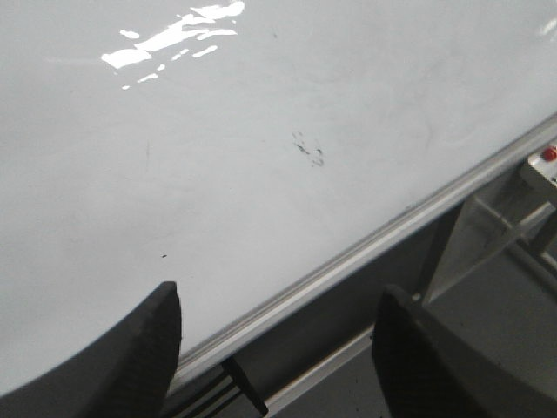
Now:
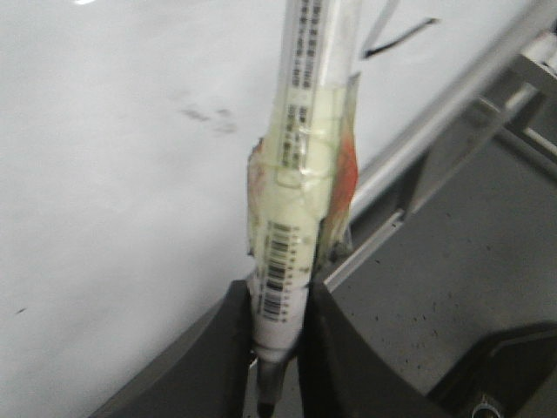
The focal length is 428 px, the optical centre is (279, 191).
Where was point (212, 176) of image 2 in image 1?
[303, 192]
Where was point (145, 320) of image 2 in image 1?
[235, 287]
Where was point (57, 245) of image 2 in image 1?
[202, 213]
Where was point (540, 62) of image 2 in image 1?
[550, 178]
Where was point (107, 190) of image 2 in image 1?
[240, 184]
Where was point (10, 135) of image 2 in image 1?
[201, 136]
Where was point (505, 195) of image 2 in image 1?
[519, 314]
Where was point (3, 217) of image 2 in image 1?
[180, 185]
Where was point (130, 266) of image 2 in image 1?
[238, 241]
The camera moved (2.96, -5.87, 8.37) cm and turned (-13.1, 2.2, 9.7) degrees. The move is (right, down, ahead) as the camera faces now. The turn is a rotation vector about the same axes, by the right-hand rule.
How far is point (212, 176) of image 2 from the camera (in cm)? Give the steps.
In image 1: (303, 192)
Lens distortion: small
With the camera's turn undone = (303, 192) rotated by (13.1, -2.2, -9.7) degrees = (278, 90)
Disparity in y = 90 - 176 = -86 px
Pixels from centre = 90 - 191 = -101 px
Depth = (focal length * move down - pixels from centre * move ahead) / disparity = (428 * (-5.87) - (-101) * 8.37) / (-86) = (-2512.36 - (-845.37)) / (-86) = -1666.99 / (-86) = 19.4 cm
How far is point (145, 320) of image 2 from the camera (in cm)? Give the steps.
In image 1: (235, 287)
Lens distortion: small
With the camera's turn undone = (235, 287) rotated by (13.1, -2.2, -9.7) degrees = (228, 195)
Disparity in y = 195 - 320 = -125 px
Pixels from centre = 195 - 191 = 4 px
Depth = (focal length * move down - pixels from centre * move ahead) / disparity = (428 * (-5.87) - 4 * 8.37) / (-125) = (-2512.36 - 33.48) / (-125) = -2545.84 / (-125) = 20.4 cm
